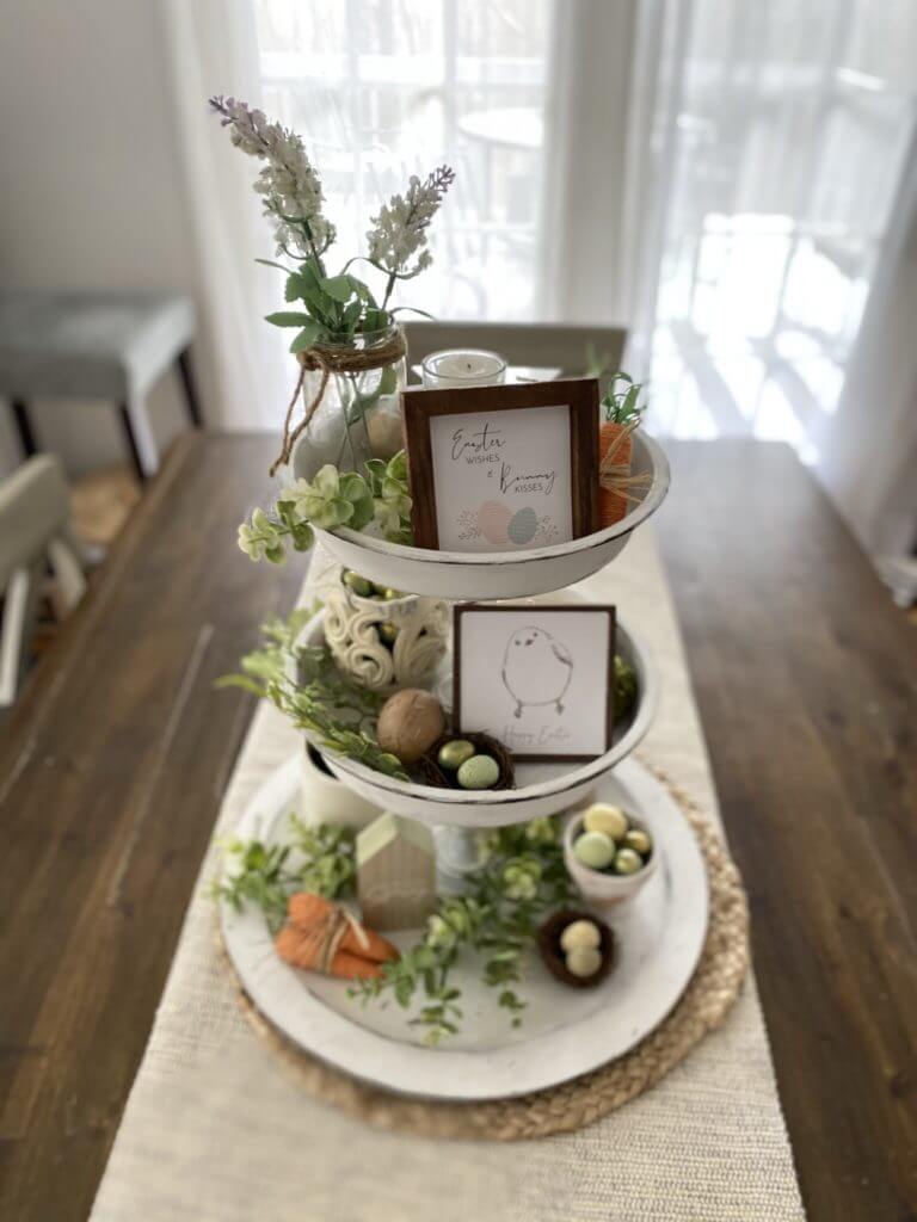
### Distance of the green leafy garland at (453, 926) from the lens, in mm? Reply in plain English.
Measured from the camera, the green leafy garland at (453, 926) is 901 mm away.

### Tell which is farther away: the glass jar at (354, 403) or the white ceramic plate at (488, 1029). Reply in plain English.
Out of the glass jar at (354, 403) and the white ceramic plate at (488, 1029), the one further from the camera is the white ceramic plate.

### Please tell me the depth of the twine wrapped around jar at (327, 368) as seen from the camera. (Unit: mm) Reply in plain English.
From where the picture was taken, the twine wrapped around jar at (327, 368) is about 685 mm away.

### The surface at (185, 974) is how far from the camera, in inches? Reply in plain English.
From the lens, the surface at (185, 974) is about 35.7 in away.

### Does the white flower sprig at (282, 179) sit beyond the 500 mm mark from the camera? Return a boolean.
True

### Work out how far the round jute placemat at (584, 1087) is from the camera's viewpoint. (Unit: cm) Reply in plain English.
The round jute placemat at (584, 1087) sits 83.2 cm from the camera.

